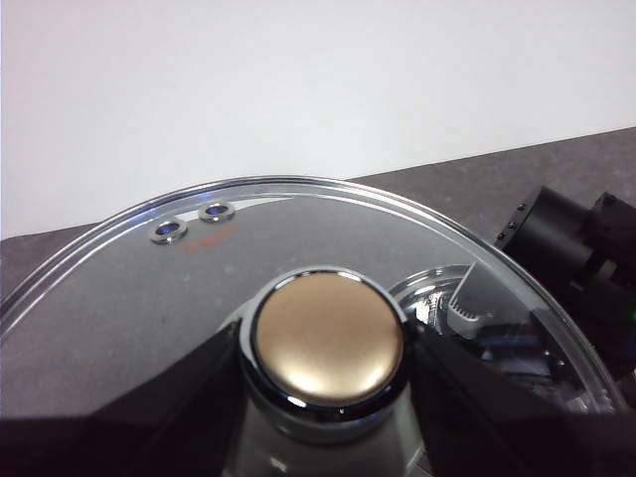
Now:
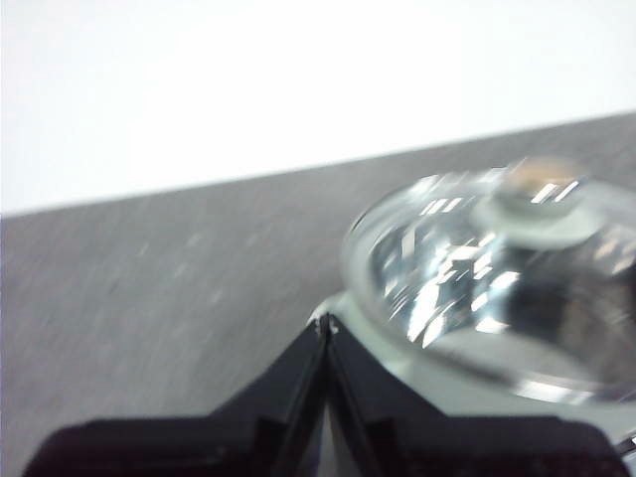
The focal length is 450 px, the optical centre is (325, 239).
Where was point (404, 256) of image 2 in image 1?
hidden
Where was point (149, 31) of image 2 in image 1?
[191, 82]
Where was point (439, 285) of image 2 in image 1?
hidden
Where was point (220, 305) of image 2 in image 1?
hidden
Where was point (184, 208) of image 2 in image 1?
hidden
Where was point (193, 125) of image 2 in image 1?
[229, 159]
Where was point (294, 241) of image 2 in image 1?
hidden
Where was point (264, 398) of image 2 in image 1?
on the gripper
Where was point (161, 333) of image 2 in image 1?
hidden
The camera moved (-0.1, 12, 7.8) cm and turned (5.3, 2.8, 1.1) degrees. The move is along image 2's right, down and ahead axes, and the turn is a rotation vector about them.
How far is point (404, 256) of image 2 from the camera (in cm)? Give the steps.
Match in image 1: hidden, so can't triangulate
Depth ≈ 36.8 cm
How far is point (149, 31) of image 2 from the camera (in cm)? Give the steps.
Match in image 1: (191, 82)
Lens distortion: small
Without the rotation = (191, 82) rotated by (-5.3, -2.8, -1.1) degrees = (168, 128)
Disparity in y = 128 - 31 = 97 px
Pixels from centre = 128 - 239 = -111 px
Depth = (focal length × move down - pixels from centre × move ahead) / disparity = (450 × 12 - (-111) × 7.8) / 97 = (5400 - (-865.8)) / 97 = 6265.8 / 97 = 64.6 cm
